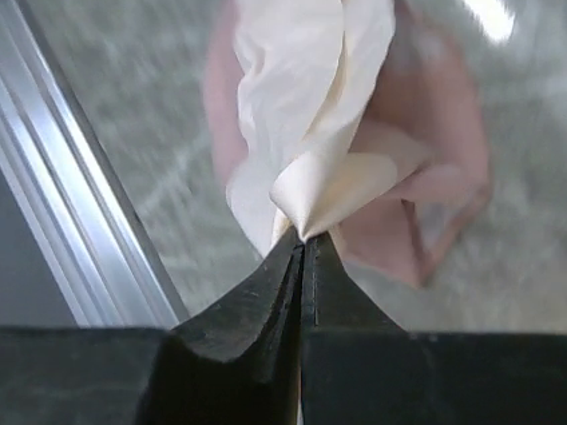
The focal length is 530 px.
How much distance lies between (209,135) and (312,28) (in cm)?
18.3

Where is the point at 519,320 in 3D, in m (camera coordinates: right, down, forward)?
(0.147, 0.067, 0.322)

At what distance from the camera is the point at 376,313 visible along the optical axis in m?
0.087

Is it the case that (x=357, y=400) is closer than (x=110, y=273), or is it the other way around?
(x=357, y=400)

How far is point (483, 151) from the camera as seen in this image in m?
0.318

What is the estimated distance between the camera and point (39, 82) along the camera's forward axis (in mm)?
448

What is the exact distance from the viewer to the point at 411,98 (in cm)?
32.5

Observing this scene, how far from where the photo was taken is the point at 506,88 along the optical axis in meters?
0.309

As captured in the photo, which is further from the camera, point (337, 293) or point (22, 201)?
point (22, 201)

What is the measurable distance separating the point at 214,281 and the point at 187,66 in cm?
16.1

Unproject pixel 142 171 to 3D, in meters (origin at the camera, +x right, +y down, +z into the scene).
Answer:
(-0.109, -0.032, 0.417)

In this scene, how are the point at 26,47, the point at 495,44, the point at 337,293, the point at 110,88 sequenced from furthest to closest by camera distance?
1. the point at 26,47
2. the point at 110,88
3. the point at 495,44
4. the point at 337,293

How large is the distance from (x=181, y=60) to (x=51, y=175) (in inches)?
6.09

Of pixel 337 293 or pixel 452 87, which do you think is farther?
pixel 452 87

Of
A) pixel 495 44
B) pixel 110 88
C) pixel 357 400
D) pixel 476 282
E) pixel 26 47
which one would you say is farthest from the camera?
pixel 26 47

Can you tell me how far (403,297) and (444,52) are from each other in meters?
0.161

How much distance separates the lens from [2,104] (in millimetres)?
464

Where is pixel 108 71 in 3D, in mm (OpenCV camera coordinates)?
(-138, -112, 420)

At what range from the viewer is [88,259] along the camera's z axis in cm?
44.5

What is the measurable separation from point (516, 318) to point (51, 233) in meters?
0.368

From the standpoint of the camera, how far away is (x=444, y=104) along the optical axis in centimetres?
32.1

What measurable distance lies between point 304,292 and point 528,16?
0.280 m

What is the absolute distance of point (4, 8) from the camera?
1.483 ft
